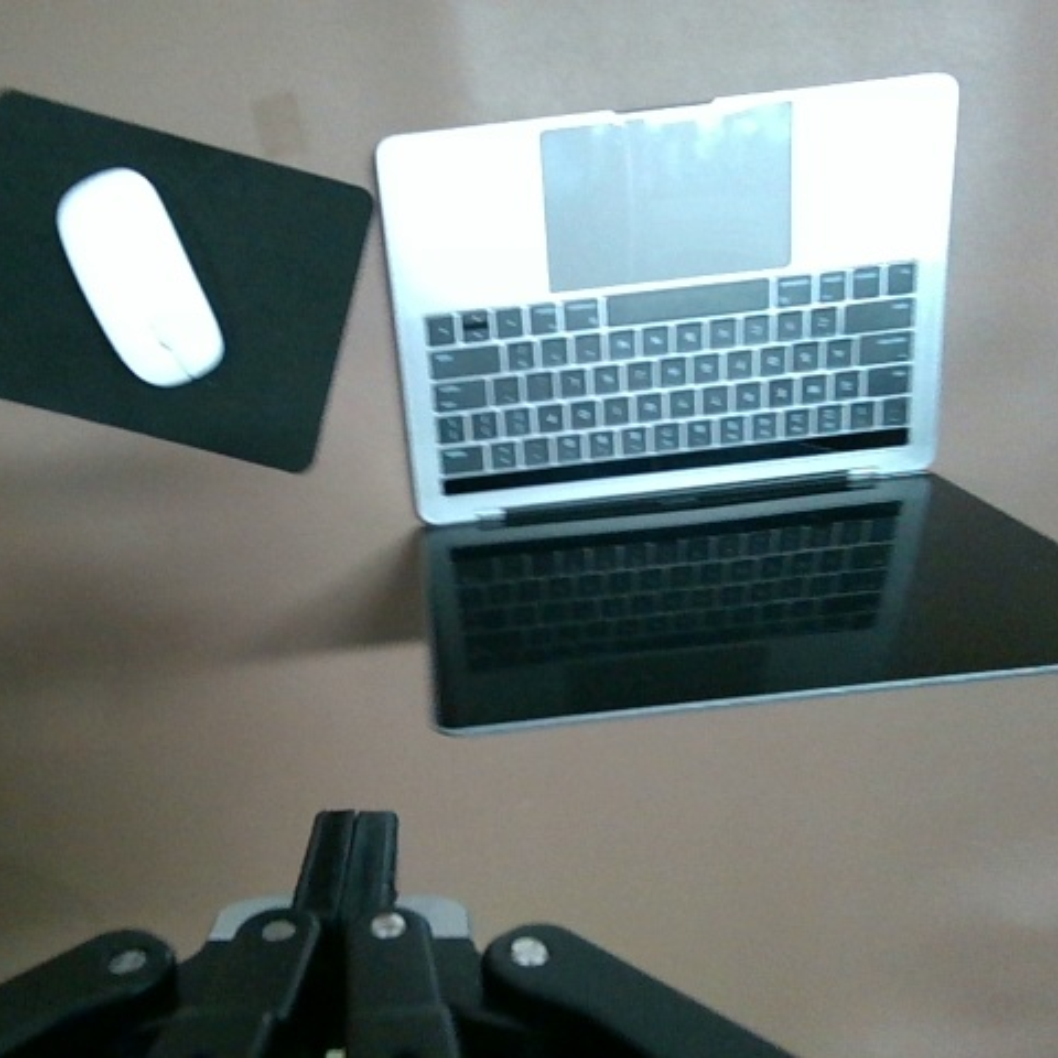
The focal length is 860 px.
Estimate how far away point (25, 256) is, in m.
0.464
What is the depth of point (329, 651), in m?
0.533
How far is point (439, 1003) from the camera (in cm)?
9.4
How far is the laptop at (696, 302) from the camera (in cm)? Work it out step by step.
True size ≈ 30.3 cm
Opposite edges: (397, 336), (945, 274)
Size in the image = √((945 − 397)² + (336 − 274)²) = 551 px
Distance = focal length × true size ÷ size in the image = 860 × 30.3 ÷ 551 = 47.3 cm
